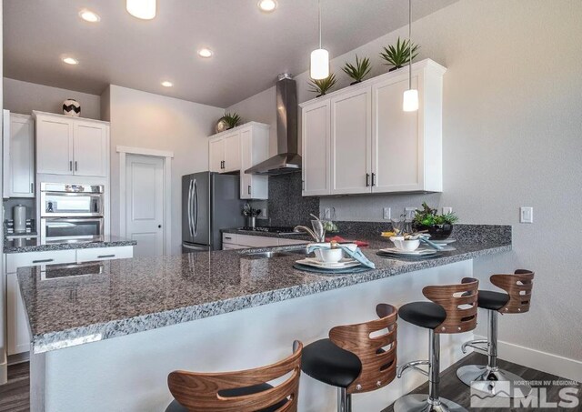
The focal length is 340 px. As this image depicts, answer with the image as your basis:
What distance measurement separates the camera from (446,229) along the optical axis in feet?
8.41

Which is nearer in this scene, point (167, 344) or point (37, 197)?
point (167, 344)

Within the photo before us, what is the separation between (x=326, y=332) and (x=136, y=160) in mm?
4367

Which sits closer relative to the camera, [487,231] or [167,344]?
[167,344]

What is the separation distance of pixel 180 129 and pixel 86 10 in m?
2.43

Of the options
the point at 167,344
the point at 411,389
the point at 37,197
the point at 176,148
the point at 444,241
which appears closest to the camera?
the point at 167,344

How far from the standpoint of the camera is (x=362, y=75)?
11.0 feet

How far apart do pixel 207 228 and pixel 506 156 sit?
11.6ft

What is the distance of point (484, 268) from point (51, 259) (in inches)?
138

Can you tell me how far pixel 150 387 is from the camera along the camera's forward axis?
108 cm

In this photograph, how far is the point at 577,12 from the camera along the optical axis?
7.56 feet

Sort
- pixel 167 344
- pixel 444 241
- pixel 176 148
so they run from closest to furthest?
pixel 167 344, pixel 444 241, pixel 176 148

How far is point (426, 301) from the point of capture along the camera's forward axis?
2166mm

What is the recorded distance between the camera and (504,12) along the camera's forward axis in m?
2.64

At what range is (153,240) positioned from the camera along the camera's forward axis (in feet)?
16.7

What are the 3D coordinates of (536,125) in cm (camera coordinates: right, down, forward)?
(180, -59, 247)

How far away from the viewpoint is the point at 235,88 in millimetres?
4906

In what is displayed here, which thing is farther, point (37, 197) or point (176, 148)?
point (176, 148)

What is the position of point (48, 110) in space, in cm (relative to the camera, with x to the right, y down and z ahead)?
(-339, -133, 471)

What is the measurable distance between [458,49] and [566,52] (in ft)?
2.54

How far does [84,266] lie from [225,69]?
335 centimetres

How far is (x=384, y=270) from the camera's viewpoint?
142 cm

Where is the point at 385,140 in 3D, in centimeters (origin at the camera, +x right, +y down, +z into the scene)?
(85, -59, 305)
